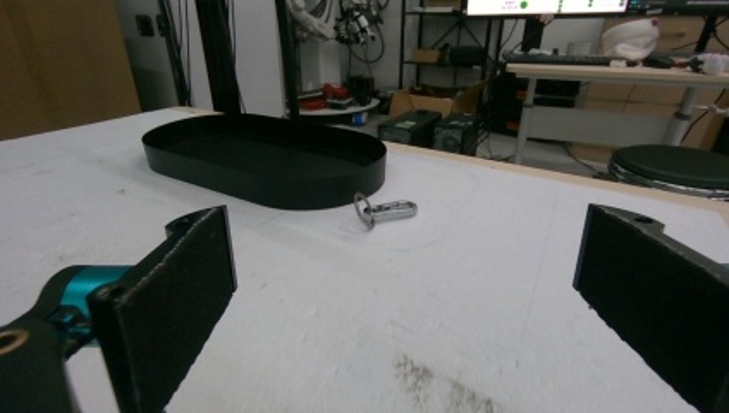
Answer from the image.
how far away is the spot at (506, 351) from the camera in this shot 18.6 centimeters
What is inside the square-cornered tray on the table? The tray has rounded ends, not square corners, and it looks empty.
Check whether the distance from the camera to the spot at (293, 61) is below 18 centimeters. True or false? False
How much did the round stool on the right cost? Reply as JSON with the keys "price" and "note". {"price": null, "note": "The photo doesn't show what the stool cost."}
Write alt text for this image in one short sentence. A metal clip with a ring lies on a white tabletop near a black tray, between two dark gripper jaws.
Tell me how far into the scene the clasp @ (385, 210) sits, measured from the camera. 31.0 centimeters
